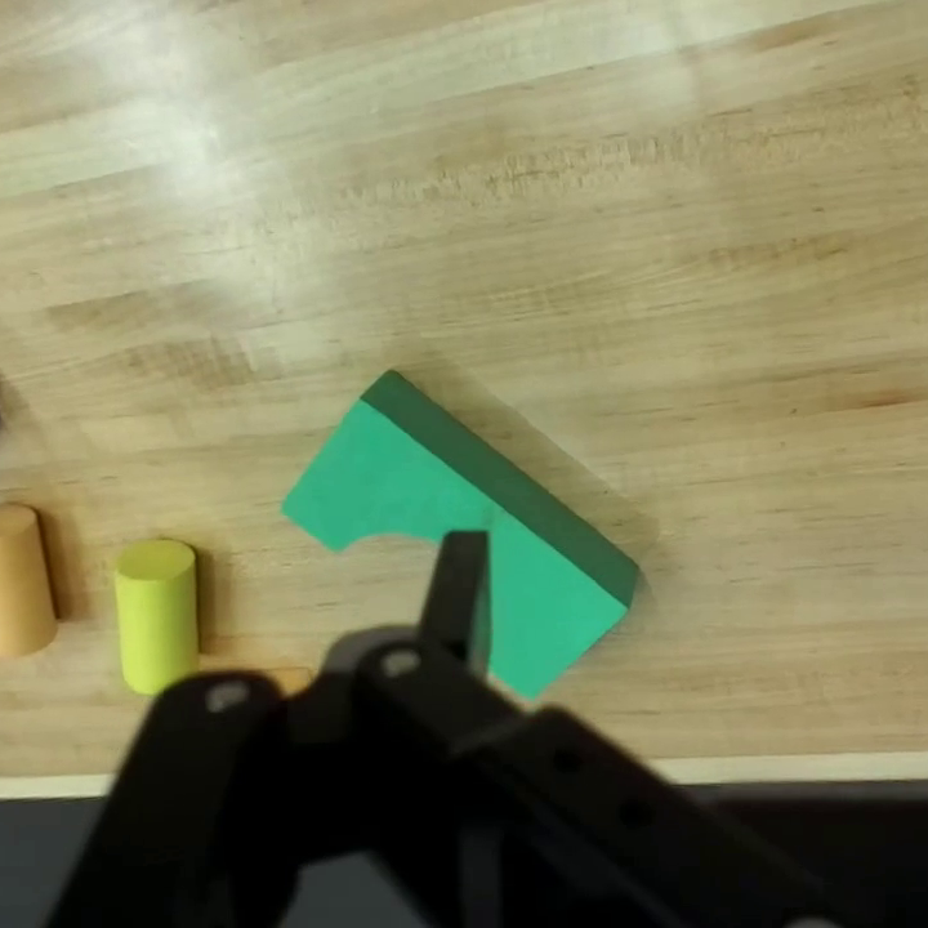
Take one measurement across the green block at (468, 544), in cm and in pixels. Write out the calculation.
Actual size ≈ 15.0 cm
Edge pixels: (330, 435), (593, 643)
Size in pixels = √((593 - 330)² + (643 - 435)²) = 335 px
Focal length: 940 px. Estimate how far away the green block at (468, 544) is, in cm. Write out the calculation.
Depth = focal length · actual size / size in pixels = 940 · 15.0 / 335 = 42.1 cm
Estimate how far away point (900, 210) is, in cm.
36.6
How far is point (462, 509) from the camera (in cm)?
41.9
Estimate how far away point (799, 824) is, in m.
0.090
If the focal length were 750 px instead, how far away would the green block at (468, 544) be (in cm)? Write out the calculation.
Depth = focal length · actual size / size in pixels = 750 · 15.0 / 335 = 33.6 cm
